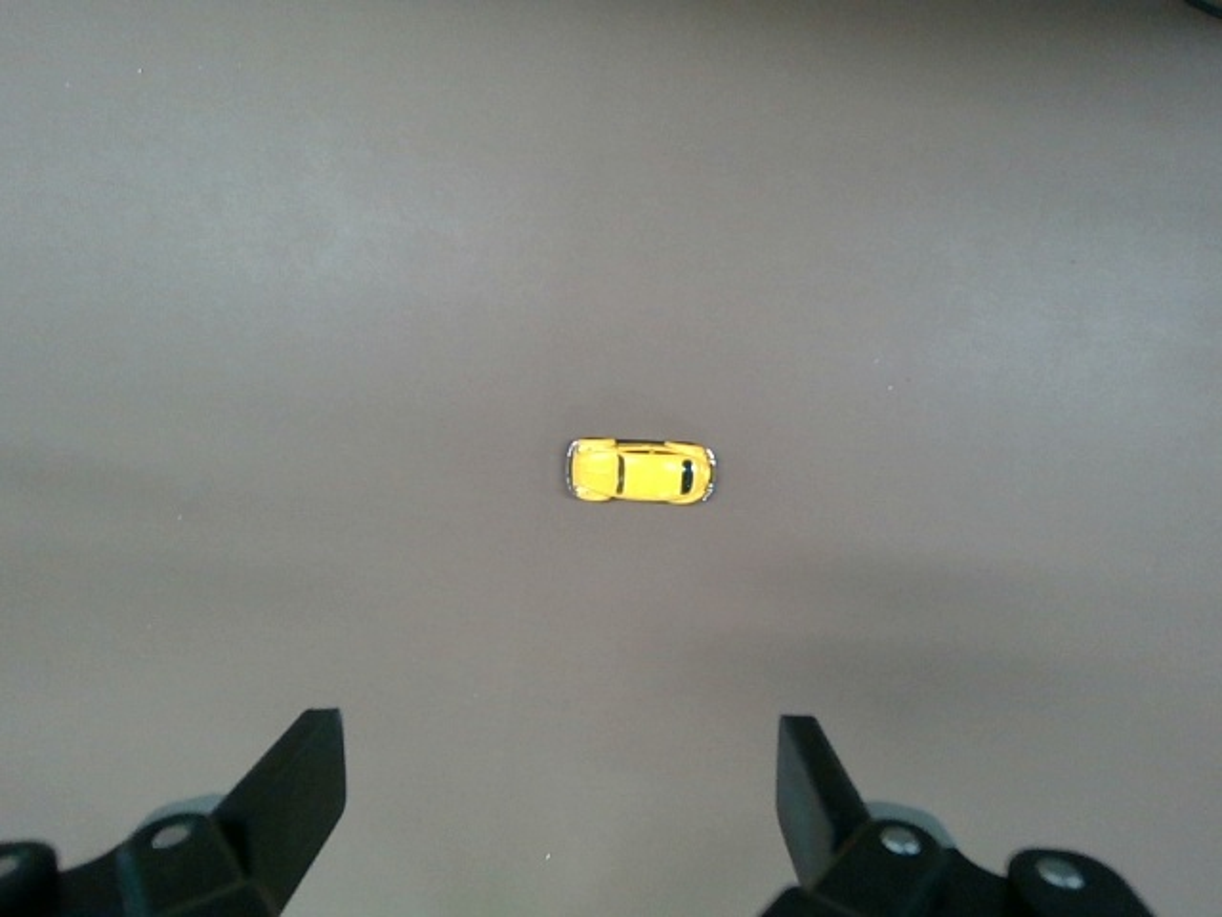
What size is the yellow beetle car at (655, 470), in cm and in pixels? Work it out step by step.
Physical span ≈ 11.1 cm
Opposite edges: (567, 469), (714, 472)
Span in the image = √((714 − 567)² + (472 − 469)²) = 147 px
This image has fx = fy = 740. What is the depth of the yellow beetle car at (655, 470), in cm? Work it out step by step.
Depth = focal length × physical span / span in the image = 740 × 11.1 / 147 = 55.9 cm
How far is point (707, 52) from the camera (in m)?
0.543
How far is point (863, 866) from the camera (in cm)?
10.1
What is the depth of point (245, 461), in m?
0.584
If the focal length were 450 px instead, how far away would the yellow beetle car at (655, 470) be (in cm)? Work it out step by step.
Depth = focal length × physical span / span in the image = 450 × 11.1 / 147 = 34.0 cm
